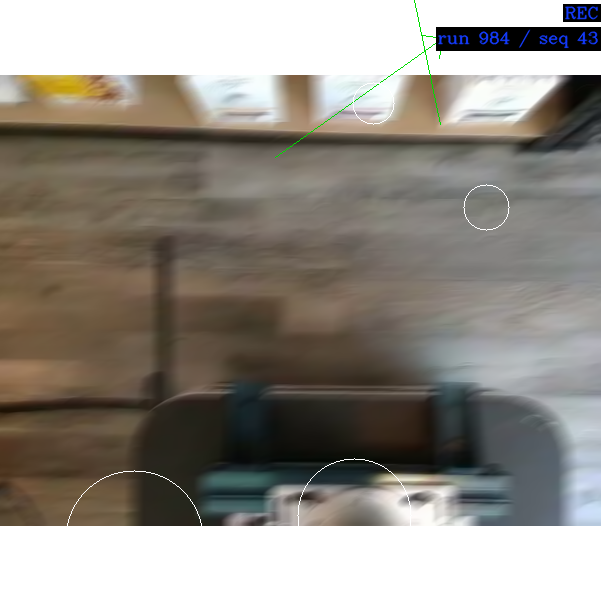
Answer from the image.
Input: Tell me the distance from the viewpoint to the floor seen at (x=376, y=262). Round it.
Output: 39 in
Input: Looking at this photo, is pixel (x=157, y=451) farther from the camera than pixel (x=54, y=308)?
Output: No
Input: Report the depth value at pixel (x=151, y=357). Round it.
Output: 39 in
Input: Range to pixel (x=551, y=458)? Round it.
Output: 24 in
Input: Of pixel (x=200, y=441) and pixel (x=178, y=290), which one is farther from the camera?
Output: Pixel (x=178, y=290)
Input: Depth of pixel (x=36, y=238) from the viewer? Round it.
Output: 40 in
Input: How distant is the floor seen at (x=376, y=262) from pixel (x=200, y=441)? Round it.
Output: 19 in
